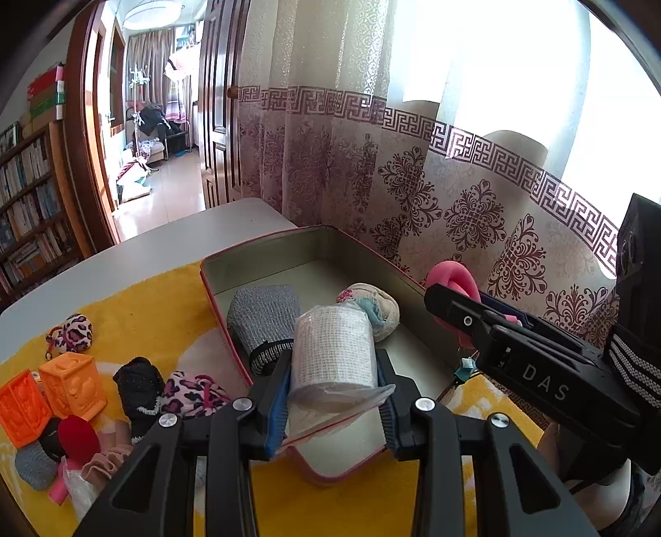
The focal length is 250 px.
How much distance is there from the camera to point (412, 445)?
0.063 meters

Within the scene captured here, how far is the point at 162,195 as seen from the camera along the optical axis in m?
2.159

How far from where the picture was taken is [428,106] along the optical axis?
36.5 cm

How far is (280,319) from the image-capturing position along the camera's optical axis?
22.0 cm

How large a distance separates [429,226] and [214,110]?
3.885ft

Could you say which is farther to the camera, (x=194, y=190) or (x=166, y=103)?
(x=166, y=103)

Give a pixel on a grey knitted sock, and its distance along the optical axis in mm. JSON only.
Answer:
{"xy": [265, 310], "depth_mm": 219}

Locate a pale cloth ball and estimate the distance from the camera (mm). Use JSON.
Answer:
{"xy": [372, 305], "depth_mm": 225}

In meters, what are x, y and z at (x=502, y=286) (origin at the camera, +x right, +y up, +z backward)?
(0.260, 0.006, -0.332)

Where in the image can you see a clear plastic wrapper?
(333, 351)

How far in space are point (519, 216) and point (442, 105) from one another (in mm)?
220

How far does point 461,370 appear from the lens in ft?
0.556

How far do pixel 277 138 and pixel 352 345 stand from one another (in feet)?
1.537

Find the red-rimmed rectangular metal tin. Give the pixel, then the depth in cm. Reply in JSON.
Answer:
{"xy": [265, 254], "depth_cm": 30.2}

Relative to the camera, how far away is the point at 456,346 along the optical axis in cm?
22.9

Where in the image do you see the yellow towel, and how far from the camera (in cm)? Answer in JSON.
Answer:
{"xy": [136, 305], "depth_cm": 26.2}

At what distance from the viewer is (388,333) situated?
0.779 ft

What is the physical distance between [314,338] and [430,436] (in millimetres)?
59

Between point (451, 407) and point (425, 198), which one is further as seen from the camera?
point (425, 198)

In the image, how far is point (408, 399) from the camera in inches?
3.18

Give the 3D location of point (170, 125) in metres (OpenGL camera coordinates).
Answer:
(-2.708, 2.722, -2.868)

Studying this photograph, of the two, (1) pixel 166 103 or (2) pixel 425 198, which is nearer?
(2) pixel 425 198
